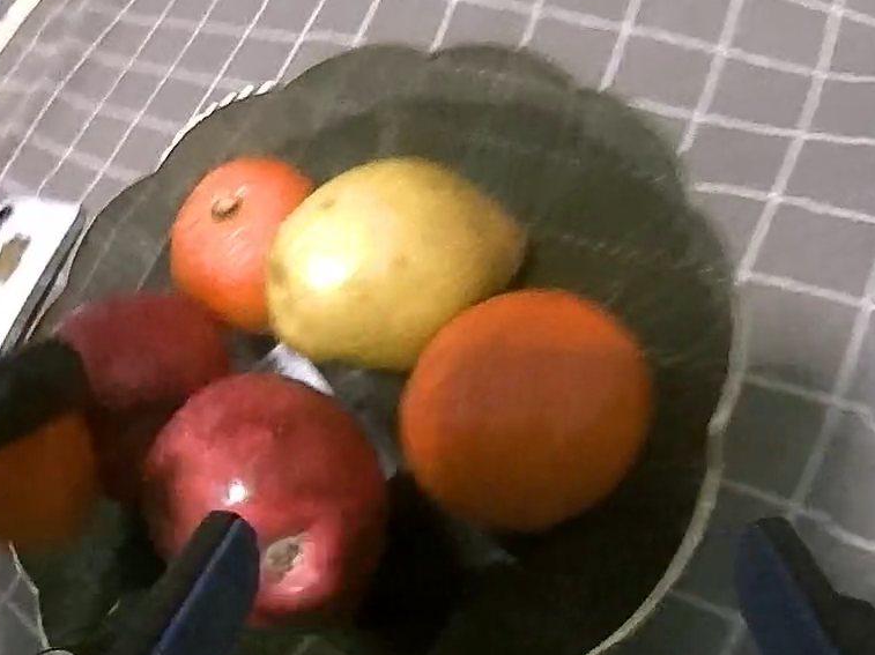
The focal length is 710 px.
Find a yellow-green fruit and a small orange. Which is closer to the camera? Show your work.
Yellow-green fruit: pixel (400, 242), depth ≈ 19.1 cm
Small orange: pixel (528, 403), depth ≈ 16.4 cm
Compare the depths: 16.4 < 19.1
Answer: small orange
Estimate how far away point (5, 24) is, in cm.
39.7
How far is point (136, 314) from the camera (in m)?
0.200
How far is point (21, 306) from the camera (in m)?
0.290
